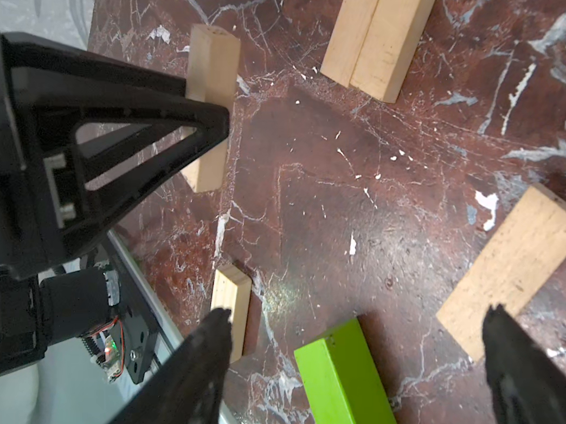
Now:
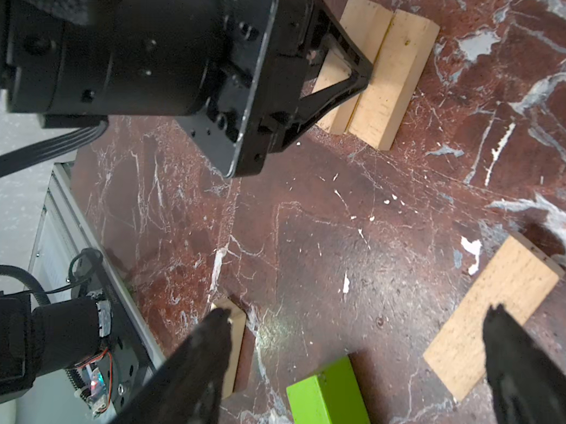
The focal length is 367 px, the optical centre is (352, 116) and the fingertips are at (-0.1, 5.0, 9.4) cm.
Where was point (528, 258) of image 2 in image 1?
[552, 210]
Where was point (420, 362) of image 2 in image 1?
[433, 322]
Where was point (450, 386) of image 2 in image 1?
[466, 345]
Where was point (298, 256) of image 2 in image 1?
[302, 219]
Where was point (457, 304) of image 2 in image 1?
[472, 262]
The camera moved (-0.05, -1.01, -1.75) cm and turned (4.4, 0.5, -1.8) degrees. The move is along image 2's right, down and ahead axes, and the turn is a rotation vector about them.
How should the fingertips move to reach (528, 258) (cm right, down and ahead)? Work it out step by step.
Match in image 1: (552, 210)
Lens distortion: small
With the camera's turn undone = (552, 210) rotated by (-4.4, -0.5, 1.8) degrees = (549, 247)
Disparity in x = 549 - 528 = 21 px
Pixels from centre = 549 - 352 = 197 px
Depth = (focal length * move right - pixels from centre * move ahead) / disparity = (367 * (-0.05) - 197 * (-1.75)) / 21 = (-18.35 - (-344.75)) / 21 = 326.4 / 21 = 15.5 cm
Right of the camera ~ 7.5 cm
Down from the camera ~ 5.7 cm
From the fingertips = (right, down, depth) - fingertips = (7.5, 5.7, 15.5) - (-0.1, 5.0, 9.4) = (7.6, 0.7, 6.1) cm
Is that point where the fingertips would close? no
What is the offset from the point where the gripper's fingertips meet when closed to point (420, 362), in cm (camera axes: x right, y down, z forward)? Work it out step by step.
Match in image 1: (433, 322)
Lens distortion: small
With the camera's turn undone = (433, 322) rotated by (-4.4, -0.5, 1.8) degrees = (426, 363)
Disparity in x = 426 - 420 = 6 px, too small to triangulate
Depth ~ 20.1 cm
Right of the camera ~ 3.8 cm
Down from the camera ~ 12.7 cm
From the fingertips = (right, down, depth) - fingertips = (3.8, 12.7, 20.1) - (-0.1, 5.0, 9.4) = (3.9, 7.7, 10.7) cm
Is that point where the fingertips would close? no
